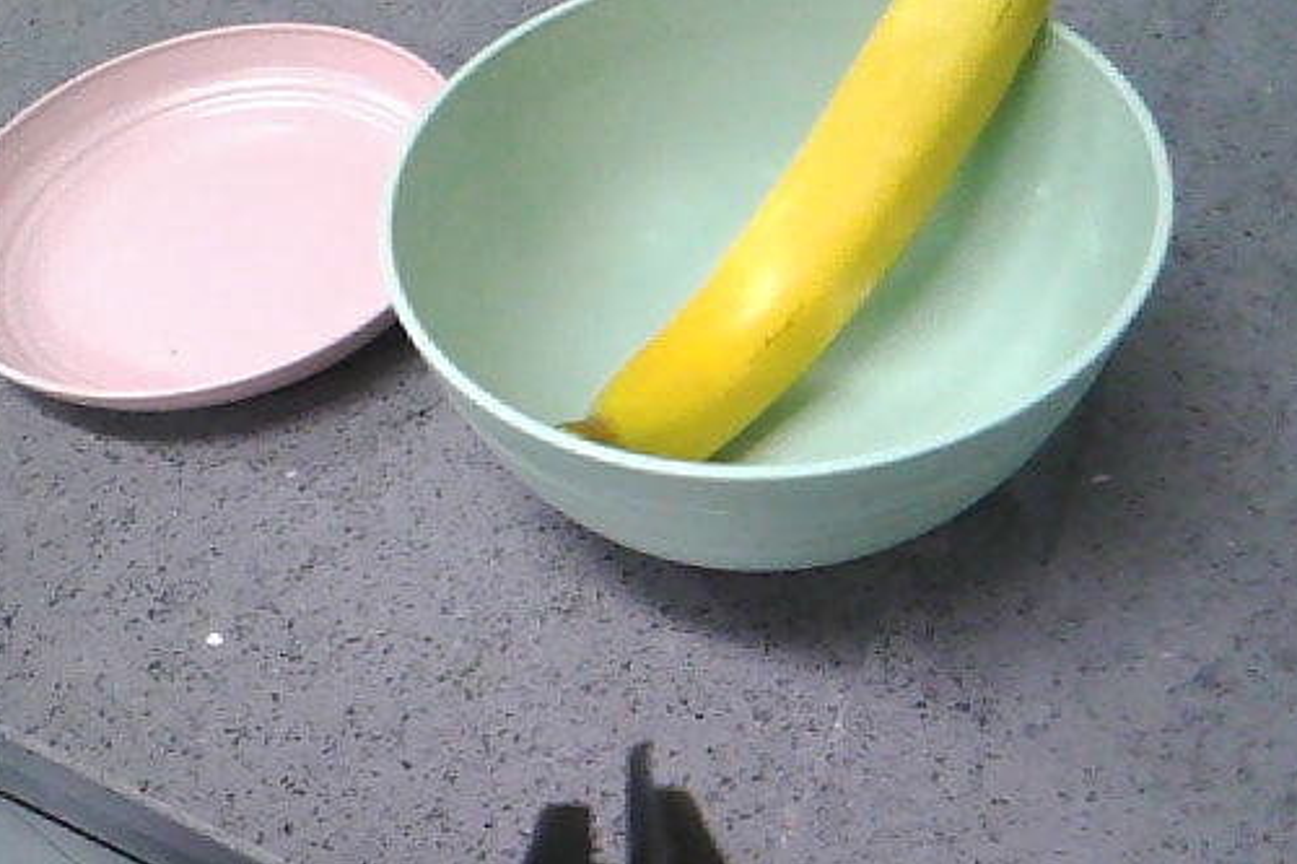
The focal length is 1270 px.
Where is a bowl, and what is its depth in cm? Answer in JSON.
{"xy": [584, 169], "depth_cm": 40.2}
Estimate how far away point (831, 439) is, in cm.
38.7
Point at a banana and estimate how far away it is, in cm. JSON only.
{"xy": [911, 105], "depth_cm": 34.3}
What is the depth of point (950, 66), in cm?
33.8
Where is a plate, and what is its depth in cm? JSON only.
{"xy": [156, 242], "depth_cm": 47.9}
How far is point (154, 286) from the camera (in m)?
0.465
